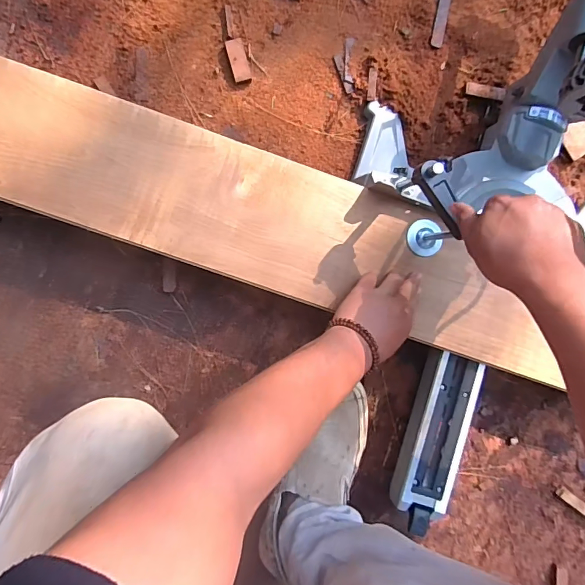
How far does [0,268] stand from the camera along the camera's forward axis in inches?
23.76

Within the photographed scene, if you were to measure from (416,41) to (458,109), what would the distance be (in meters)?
0.13

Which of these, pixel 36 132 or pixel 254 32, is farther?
pixel 254 32

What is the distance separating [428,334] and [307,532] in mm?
284

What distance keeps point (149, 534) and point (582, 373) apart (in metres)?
0.30

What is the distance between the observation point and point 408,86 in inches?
25.14

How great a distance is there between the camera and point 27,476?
351 millimetres

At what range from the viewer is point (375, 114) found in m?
0.64

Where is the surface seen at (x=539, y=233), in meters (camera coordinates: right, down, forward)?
(0.208, -0.053, 0.364)

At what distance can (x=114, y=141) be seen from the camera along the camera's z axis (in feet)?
1.71

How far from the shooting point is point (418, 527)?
2.026 ft

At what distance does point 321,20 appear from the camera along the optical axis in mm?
644

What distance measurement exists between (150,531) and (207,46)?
65.2 centimetres

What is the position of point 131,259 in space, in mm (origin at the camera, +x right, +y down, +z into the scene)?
(-243, -54, 619)

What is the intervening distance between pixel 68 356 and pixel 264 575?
0.43 m

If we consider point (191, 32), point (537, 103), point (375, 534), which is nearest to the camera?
point (375, 534)

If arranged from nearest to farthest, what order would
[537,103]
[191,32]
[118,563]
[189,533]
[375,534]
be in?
[118,563]
[189,533]
[375,534]
[537,103]
[191,32]

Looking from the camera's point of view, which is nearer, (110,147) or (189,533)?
(189,533)

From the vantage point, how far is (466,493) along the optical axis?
71.2cm

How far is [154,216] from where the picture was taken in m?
0.53

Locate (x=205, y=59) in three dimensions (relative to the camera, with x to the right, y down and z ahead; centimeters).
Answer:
(-14.0, -37.4, 62.2)

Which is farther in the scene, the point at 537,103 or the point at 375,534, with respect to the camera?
the point at 537,103

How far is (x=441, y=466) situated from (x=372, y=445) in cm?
9.7
